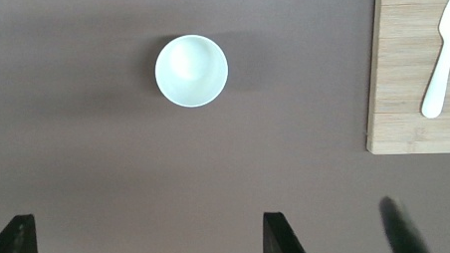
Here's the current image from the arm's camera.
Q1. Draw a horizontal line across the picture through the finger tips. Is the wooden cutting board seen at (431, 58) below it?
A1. no

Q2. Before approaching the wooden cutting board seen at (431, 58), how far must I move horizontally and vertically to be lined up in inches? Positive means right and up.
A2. (+12.6, +1.9)

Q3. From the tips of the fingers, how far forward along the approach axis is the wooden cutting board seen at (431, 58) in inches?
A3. 11.7

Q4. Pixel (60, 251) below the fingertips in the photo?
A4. yes

